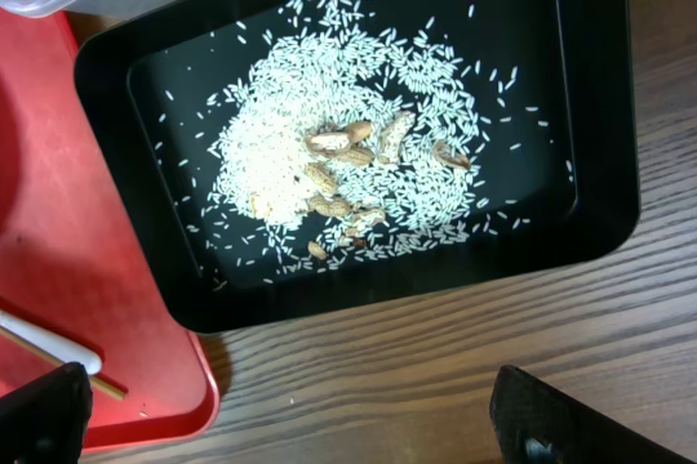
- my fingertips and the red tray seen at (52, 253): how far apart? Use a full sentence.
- From the fingertips, the distance to the red tray seen at (52, 253) comes to 28.2 cm.
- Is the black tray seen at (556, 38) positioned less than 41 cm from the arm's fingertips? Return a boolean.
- true
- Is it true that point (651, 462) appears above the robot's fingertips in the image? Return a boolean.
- False.
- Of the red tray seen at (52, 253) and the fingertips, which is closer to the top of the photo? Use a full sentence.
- The red tray seen at (52, 253) is nearer the top of the photo than the fingertips.
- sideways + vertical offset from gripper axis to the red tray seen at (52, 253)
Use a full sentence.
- Move the gripper 18.0 cm to the left and 7.4 cm down.
